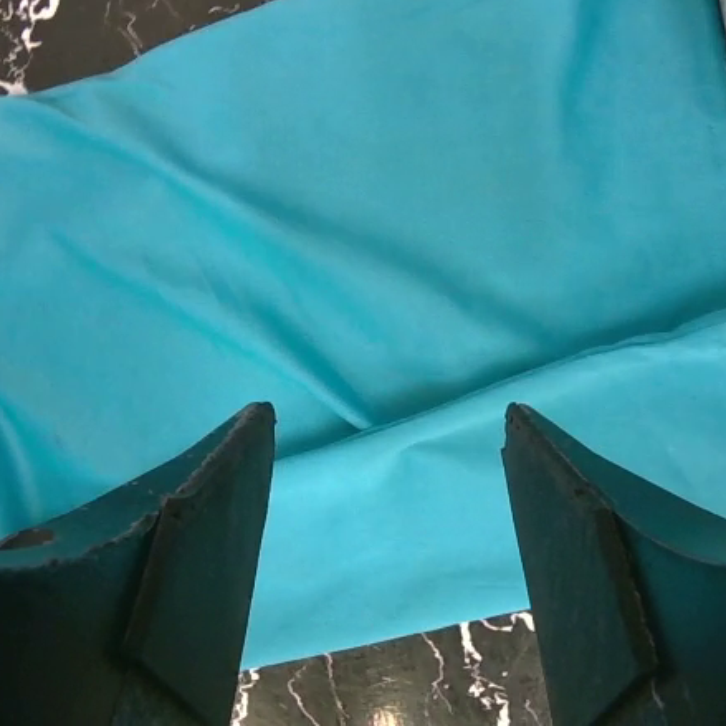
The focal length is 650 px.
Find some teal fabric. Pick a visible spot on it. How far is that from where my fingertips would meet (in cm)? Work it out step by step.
Where the fingertips would meet: pixel (385, 420), depth: about 14.9 cm
Teal fabric: pixel (437, 189), depth: about 28.5 cm
Ahead = object depth - fingertip depth = 28.5 - 14.9 = 13.6 cm
Right of the fingertips: about 2.1 cm
Down from the fingertips: about -8.4 cm
Straight-line distance = sqrt(ahead^2 + right^2 + down^2) = sqrt(13.6^2 + 2.1^2 + (-8.4)^2) = 16.1 cm
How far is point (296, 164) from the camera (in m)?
0.287
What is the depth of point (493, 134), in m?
0.277
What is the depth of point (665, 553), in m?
0.066
